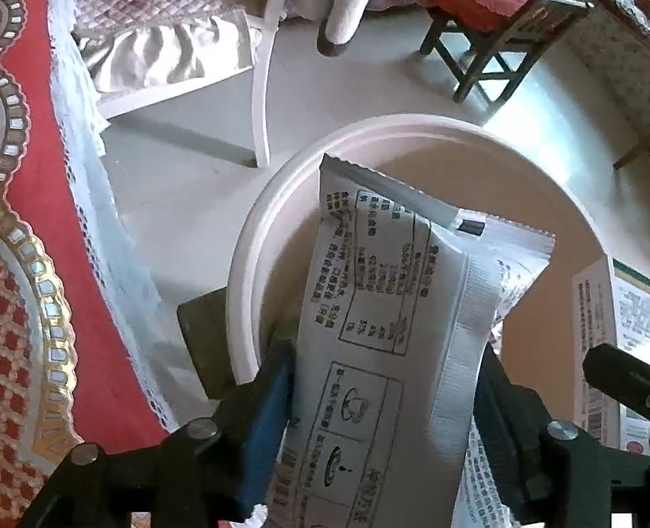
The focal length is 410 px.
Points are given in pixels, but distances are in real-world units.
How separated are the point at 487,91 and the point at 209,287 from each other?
1152 millimetres

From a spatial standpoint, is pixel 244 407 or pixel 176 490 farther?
pixel 244 407

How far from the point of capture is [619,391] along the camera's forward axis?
0.122m

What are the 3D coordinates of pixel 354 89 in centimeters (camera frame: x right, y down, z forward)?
(7.8, -52.7, 117.3)

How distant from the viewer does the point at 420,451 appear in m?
0.086

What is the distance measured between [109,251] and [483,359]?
22.4 cm

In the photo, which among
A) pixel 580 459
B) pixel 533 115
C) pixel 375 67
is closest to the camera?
pixel 580 459

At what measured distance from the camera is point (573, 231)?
0.268 metres

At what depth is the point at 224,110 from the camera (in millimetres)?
1057

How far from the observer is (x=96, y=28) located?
0.522 metres

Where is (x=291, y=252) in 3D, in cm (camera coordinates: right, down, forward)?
(-2.6, -0.9, 31.6)

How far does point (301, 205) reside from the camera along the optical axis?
26.5 centimetres

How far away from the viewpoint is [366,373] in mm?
97

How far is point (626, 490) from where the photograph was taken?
5.5cm

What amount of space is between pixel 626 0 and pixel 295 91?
1.646 metres

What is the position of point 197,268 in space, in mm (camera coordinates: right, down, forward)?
(-292, 11, 913)

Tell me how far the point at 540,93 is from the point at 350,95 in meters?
0.840

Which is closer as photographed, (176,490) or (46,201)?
(176,490)

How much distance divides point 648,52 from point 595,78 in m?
0.347

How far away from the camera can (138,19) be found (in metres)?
0.546

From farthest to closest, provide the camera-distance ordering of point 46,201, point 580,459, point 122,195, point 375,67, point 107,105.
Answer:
point 375,67, point 122,195, point 107,105, point 46,201, point 580,459

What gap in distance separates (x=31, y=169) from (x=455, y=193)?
292 millimetres

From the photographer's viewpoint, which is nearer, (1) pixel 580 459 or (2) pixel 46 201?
(1) pixel 580 459
